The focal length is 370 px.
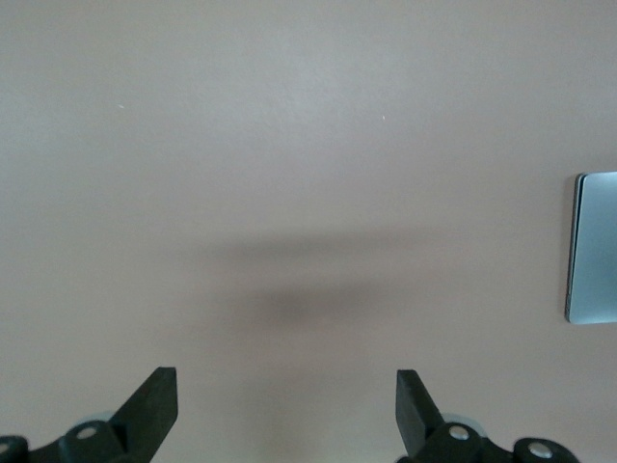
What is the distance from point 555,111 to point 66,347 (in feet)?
2.42

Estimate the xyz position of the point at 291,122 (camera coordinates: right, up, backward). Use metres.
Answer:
(-0.025, 0.142, -0.469)

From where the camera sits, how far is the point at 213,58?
1.485 ft

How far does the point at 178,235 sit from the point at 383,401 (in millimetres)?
379

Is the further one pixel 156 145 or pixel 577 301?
pixel 577 301

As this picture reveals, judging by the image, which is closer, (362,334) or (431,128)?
(431,128)

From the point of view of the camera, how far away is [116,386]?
1.791ft

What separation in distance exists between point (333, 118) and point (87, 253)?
14.75 inches

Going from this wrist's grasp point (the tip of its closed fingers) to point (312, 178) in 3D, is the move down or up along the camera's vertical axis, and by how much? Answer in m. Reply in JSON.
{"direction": "up", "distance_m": 0.136}

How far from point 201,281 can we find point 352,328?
0.719ft

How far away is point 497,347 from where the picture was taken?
0.53 m

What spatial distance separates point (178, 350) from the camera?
0.53 meters

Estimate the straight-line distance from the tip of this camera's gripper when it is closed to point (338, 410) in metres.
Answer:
0.44

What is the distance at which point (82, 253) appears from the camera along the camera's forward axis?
0.50 metres

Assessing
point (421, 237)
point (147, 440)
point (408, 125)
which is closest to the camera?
point (147, 440)

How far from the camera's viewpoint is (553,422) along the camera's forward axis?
559 mm

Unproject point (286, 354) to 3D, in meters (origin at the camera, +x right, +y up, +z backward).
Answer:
(-0.035, -0.170, -0.535)

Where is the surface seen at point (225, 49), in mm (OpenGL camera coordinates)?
(-105, 226, -450)

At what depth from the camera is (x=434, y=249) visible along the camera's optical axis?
0.50 meters

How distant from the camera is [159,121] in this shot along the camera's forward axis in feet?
1.53

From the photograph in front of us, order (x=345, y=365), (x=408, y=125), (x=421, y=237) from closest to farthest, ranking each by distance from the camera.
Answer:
(x=408, y=125) < (x=421, y=237) < (x=345, y=365)

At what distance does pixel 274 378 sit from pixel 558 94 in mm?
535

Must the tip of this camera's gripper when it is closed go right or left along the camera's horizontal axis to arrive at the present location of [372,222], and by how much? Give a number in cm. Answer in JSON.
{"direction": "right", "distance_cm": 9.1}

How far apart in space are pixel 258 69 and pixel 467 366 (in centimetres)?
49.5

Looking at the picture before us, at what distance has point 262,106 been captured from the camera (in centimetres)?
46.5

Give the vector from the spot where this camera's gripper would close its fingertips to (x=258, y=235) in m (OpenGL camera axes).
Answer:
(-0.060, 0.062, -0.335)

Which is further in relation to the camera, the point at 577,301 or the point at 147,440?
the point at 577,301
